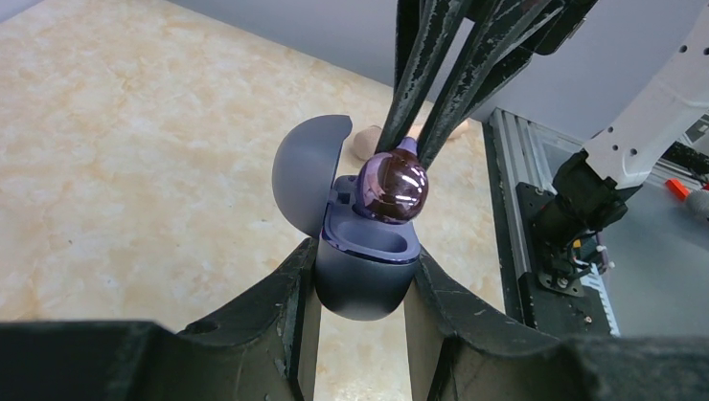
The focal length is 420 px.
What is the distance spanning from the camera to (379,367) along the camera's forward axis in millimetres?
397

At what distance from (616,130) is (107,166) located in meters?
0.563

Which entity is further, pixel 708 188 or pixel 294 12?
pixel 708 188

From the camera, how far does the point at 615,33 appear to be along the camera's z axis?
0.689 metres

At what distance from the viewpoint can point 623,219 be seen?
27.48 inches

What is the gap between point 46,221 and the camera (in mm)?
384

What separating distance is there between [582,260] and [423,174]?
0.570 m

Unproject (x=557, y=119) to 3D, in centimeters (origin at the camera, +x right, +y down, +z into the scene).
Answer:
(40.6, -16.3, 81.8)

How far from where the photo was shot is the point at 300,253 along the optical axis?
129 mm

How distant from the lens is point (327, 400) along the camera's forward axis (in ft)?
1.186

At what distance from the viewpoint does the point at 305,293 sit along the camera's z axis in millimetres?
110

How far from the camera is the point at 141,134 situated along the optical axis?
0.487 metres

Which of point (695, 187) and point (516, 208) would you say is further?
point (695, 187)

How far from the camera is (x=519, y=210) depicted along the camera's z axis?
0.618 m

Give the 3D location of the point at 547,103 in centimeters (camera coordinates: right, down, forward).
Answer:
(37.7, -18.9, 79.7)

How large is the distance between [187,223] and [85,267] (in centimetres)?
9.7

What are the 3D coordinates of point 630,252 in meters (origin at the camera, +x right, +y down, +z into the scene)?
(0.439, 0.082, 0.645)

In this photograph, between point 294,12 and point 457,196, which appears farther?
point 294,12

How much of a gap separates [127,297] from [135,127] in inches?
8.73

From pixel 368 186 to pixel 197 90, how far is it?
53.1 centimetres

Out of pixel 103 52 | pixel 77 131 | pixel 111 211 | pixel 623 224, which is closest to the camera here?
pixel 111 211

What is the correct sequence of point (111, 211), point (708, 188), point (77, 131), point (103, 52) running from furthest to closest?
point (708, 188) > point (103, 52) > point (77, 131) > point (111, 211)

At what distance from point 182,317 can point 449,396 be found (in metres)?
0.348
